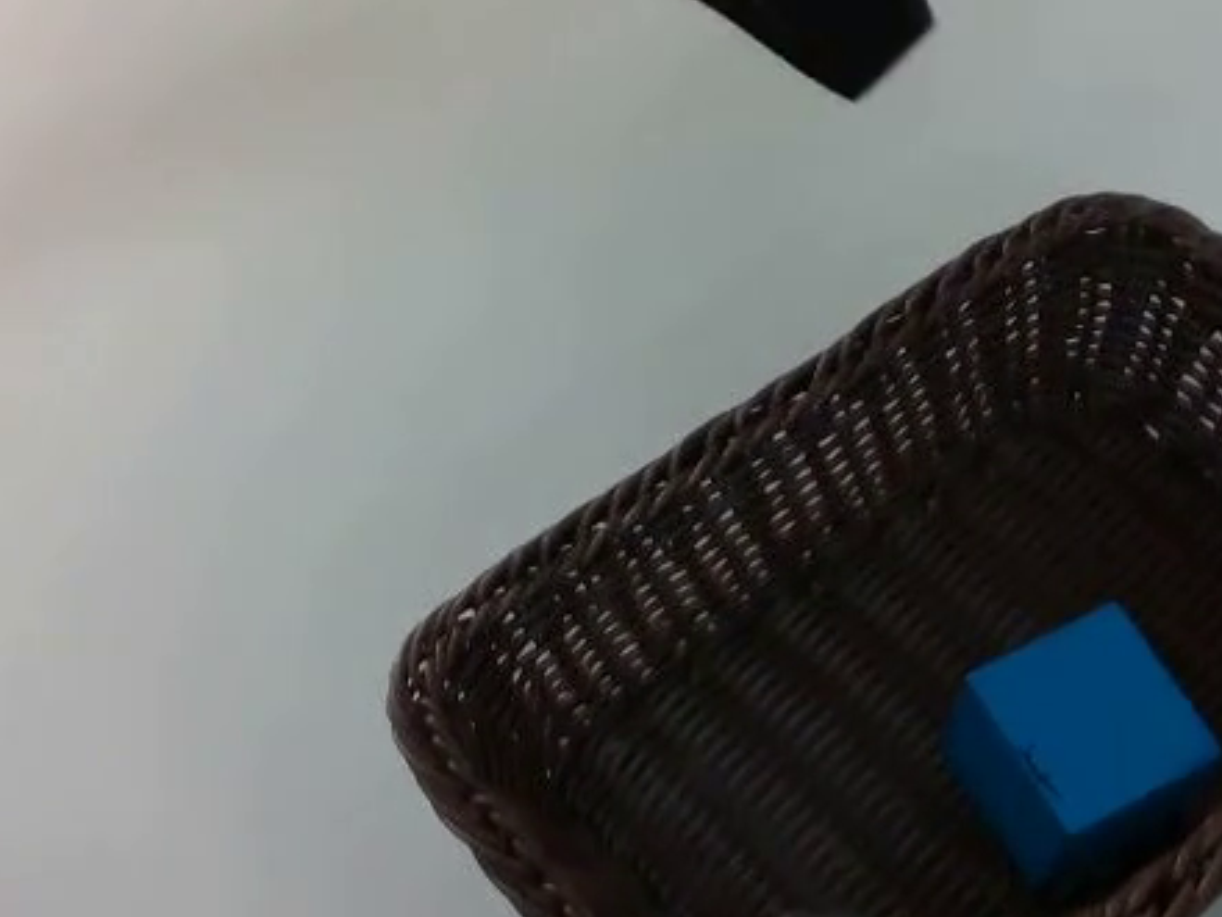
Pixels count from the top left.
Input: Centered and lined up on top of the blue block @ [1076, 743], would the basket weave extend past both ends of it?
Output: yes
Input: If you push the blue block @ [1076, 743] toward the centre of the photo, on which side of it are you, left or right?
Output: right
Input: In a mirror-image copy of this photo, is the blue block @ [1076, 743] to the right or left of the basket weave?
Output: left
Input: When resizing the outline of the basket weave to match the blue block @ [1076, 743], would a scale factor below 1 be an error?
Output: no
